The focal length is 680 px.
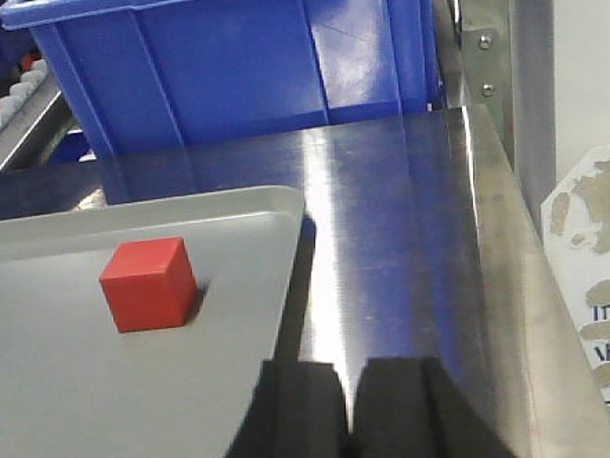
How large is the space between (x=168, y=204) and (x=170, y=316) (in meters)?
0.13

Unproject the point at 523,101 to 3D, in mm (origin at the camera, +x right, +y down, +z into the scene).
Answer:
(268, -157, 822)

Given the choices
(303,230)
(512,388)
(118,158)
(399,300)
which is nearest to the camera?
(512,388)

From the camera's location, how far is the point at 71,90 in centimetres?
60.0

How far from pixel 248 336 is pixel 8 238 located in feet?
0.75

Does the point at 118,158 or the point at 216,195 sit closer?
the point at 216,195

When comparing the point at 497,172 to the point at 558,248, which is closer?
the point at 497,172

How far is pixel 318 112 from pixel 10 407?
34.5 centimetres

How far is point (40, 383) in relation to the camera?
35.8 cm

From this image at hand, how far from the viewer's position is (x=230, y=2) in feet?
1.75

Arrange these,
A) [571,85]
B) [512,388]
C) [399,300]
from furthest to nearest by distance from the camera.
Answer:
[571,85] → [399,300] → [512,388]

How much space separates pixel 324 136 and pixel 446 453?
0.48 m

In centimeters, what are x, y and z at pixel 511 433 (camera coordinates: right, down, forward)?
(7.8, 7.8, 25.7)

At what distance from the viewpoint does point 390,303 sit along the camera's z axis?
342 mm

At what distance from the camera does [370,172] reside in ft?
1.58

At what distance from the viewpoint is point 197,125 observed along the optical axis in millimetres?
608

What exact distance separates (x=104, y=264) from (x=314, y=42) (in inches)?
9.68

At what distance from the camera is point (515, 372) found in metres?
0.28

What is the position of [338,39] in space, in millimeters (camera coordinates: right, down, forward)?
(27, -153, 547)

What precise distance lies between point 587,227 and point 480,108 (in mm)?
365

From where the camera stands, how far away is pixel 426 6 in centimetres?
53.0

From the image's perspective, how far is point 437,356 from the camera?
0.991 ft
